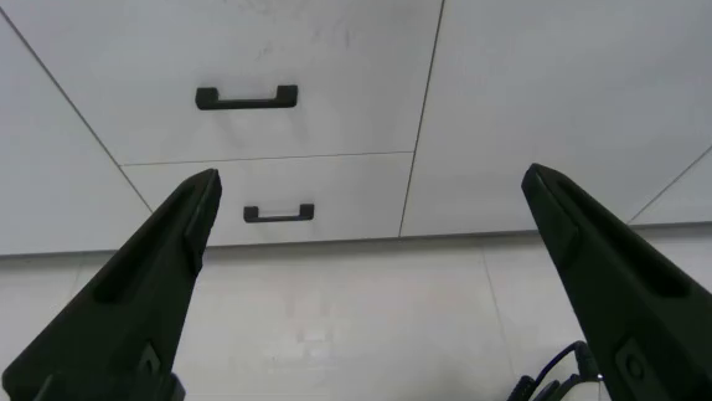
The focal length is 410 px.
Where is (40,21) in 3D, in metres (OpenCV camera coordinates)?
(-0.278, -0.157, 0.351)

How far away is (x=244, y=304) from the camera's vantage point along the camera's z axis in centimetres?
69.9

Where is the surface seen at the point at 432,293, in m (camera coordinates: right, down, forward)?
(0.135, 0.165, 0.722)

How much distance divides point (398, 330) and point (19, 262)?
70.8 cm

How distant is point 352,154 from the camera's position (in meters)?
0.50

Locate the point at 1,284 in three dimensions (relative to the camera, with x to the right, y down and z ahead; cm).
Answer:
(-63.3, 15.1, 70.5)

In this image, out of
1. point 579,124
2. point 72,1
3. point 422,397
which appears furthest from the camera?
point 422,397

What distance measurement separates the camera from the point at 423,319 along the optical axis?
0.69 m

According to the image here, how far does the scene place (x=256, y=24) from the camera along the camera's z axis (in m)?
0.36

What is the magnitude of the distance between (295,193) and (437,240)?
34.0 cm

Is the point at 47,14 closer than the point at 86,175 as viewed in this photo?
Yes

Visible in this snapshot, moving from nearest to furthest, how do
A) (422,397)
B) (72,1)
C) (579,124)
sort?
(72,1) < (579,124) < (422,397)

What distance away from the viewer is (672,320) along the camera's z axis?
0.254ft

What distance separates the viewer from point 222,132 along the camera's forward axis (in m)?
0.46

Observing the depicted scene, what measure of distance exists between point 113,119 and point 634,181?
2.230 feet

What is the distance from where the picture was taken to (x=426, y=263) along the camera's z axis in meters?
0.76

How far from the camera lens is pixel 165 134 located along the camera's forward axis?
18.23 inches

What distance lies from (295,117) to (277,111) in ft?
0.07

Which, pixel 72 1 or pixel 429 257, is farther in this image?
pixel 429 257

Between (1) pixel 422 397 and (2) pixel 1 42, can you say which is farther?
(1) pixel 422 397

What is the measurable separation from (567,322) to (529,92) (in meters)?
0.45

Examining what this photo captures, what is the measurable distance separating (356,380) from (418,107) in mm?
432

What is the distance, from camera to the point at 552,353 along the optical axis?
668 mm
